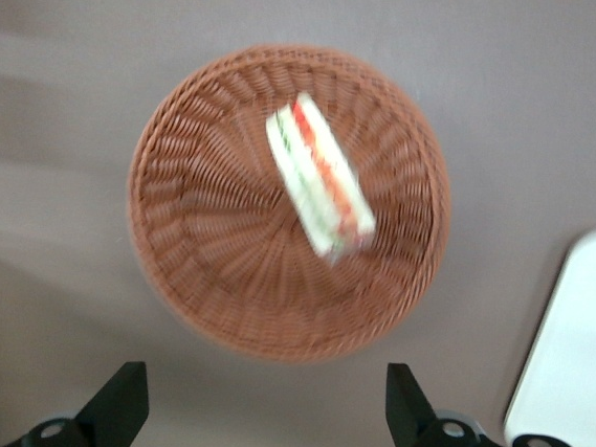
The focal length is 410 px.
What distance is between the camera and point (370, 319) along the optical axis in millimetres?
395

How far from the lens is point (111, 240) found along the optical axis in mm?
446

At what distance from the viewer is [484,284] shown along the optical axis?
0.426m

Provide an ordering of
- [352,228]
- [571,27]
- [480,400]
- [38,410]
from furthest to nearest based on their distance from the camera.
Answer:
[38,410] → [480,400] → [571,27] → [352,228]

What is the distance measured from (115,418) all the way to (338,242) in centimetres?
19.1

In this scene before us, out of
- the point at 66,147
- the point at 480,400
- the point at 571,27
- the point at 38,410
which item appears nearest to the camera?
the point at 571,27

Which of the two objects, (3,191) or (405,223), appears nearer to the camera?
(405,223)

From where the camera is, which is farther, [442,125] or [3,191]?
[3,191]

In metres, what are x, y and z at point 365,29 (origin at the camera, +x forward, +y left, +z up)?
(0.379, -0.062, 0.178)

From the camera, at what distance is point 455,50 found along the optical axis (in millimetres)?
377

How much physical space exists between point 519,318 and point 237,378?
0.325 m

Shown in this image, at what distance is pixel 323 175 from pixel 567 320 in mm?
326

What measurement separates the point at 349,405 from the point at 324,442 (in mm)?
62

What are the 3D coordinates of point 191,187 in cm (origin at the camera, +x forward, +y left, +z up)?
(41.4, 10.8, 3.6)

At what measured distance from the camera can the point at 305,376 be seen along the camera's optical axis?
1.536 ft

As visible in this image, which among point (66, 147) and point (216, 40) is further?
point (66, 147)

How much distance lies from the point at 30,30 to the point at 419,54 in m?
0.374

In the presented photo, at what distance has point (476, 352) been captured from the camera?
445 mm

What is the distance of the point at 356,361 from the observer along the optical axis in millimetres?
459

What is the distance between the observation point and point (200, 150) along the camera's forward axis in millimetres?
404

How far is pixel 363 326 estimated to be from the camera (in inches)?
15.58

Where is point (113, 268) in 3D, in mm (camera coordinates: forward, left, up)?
(454, 207, -51)

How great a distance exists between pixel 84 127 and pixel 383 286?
345 mm
